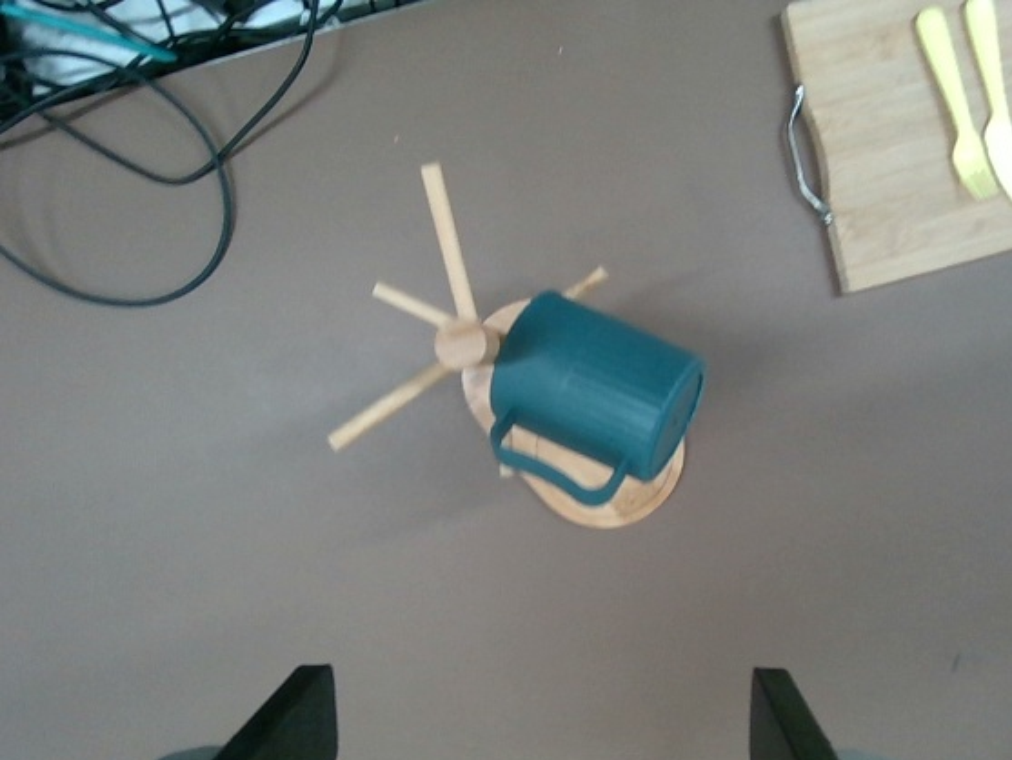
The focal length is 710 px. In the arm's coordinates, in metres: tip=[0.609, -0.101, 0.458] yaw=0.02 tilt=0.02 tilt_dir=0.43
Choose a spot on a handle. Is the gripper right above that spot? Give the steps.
Handle: pixel (531, 464)
Going straight down, the gripper lands at: (567, 474)
Offset right in the picture: about -0.015 m
Offset up in the picture: about 0.033 m
Picture right, in the arm's axes = (cos(yaw), sin(yaw)) = (cos(0.02), sin(0.02)) = (1.000, 0.020)
Picture up, in the arm's axes = (-sin(yaw), cos(yaw)) = (-0.020, 1.000)
Move = offset right * picture right + offset up * picture up = -0.015 * (1.000, 0.020) + 0.033 * (-0.020, 1.000) = (-0.016, 0.033) m
Goal = tip + move = (0.609, -0.101) + (-0.016, 0.033) = (0.593, -0.068) m
Distance to move = sqrt((-0.016)^2 + 0.033^2) = 0.037 m
Lined up (within 0.02 m)? 0.037 >= 0.02, so no
